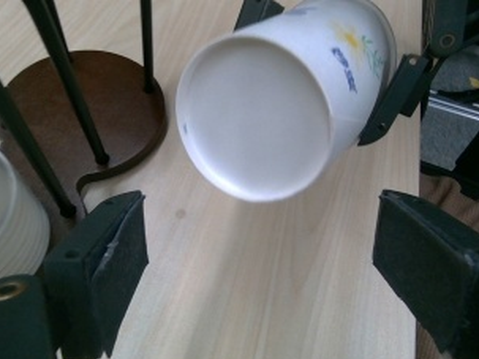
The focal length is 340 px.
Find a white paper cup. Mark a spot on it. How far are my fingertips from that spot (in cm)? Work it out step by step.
Where the fingertips would meet: pixel (257, 212), depth ≈ 11.4 cm
White paper cup: pixel (282, 86), depth ≈ 9.9 cm
Forward = object depth - fingertip depth = 9.9 - 11.4 = -1.5 cm
Right of the fingertips ≈ 0.6 cm
Down from the fingertips ≈ -3.7 cm
Straight-line distance = sqrt(forward^2 + right^2 + down^2) = sqrt((-1.5)^2 + 0.6^2 + (-3.7)^2) = 4.0 cm
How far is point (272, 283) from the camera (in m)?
0.197
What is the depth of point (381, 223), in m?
0.094
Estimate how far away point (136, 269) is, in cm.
9.3
